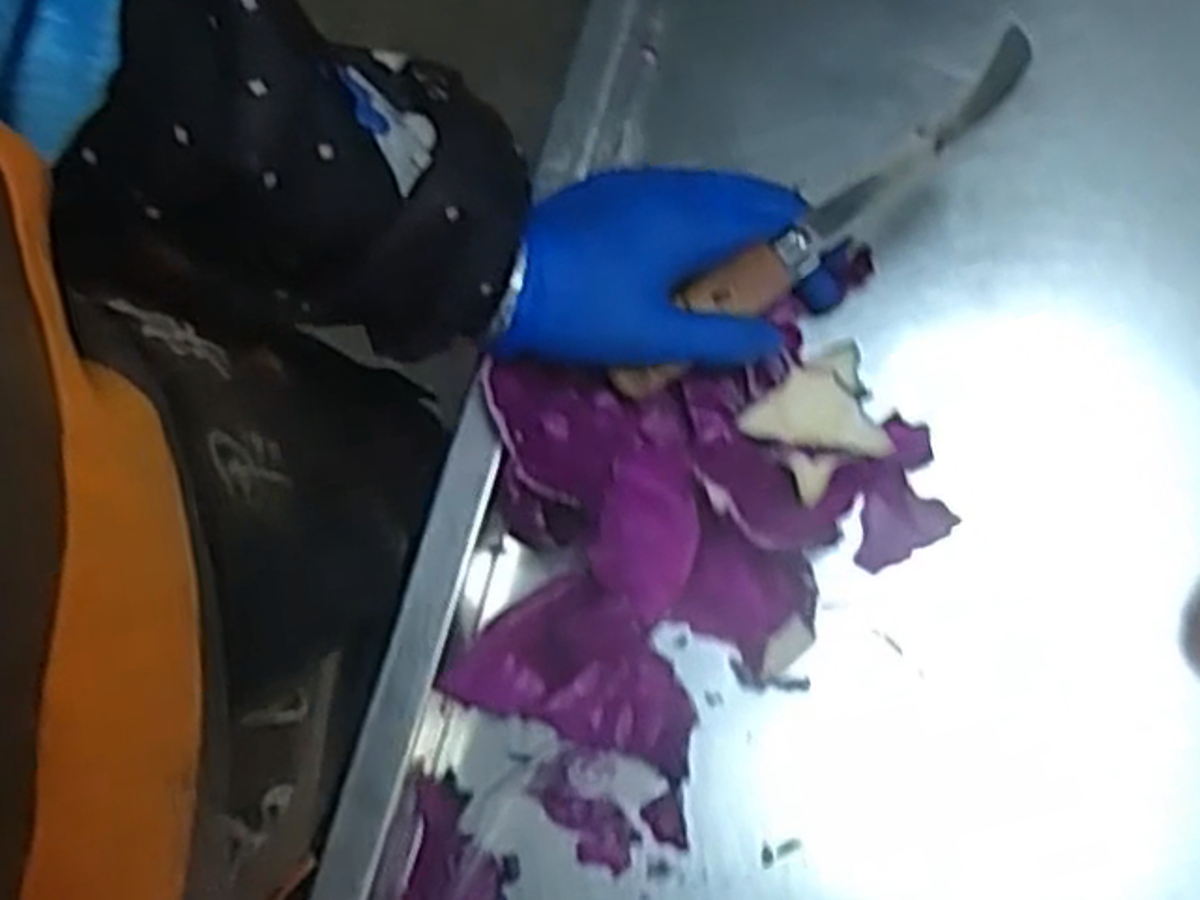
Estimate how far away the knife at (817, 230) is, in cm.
48.0
